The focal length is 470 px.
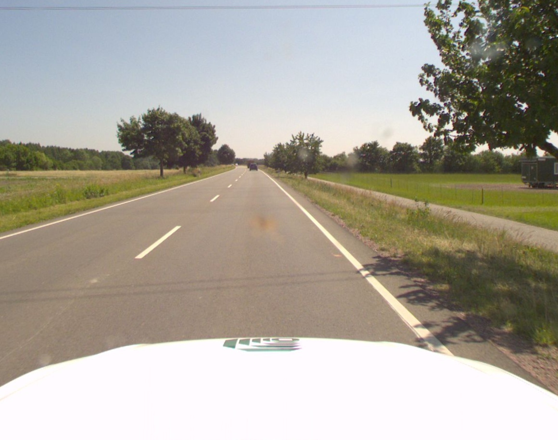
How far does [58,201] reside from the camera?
1850cm

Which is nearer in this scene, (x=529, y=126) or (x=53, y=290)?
(x=53, y=290)

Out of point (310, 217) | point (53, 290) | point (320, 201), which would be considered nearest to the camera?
point (53, 290)

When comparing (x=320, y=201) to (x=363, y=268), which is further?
(x=320, y=201)

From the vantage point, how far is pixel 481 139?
7.87 meters

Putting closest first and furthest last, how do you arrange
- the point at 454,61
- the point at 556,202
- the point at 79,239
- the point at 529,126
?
the point at 529,126 < the point at 454,61 < the point at 79,239 < the point at 556,202

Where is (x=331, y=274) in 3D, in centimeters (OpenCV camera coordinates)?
(68, 70, 649)

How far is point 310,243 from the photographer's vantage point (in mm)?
9236

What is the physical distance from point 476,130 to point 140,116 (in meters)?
39.5

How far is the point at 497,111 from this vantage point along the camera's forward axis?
6613 mm

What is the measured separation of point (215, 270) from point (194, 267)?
1.62 feet

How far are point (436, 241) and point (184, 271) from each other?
5.04 metres

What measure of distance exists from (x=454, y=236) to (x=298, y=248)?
3758mm

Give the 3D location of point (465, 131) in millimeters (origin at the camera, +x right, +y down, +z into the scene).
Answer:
(3080, -1476, 7828)

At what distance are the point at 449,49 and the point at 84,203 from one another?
14.9 metres

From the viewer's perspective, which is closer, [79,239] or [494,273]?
[494,273]

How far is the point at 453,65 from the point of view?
7.85 metres

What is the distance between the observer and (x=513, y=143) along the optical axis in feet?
24.5

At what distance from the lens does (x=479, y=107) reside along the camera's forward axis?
6988mm

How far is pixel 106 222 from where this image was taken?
1259cm

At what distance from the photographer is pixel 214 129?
73821 mm

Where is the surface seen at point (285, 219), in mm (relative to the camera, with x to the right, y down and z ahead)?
(124, -44, 12913)

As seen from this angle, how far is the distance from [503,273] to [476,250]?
1.82 metres
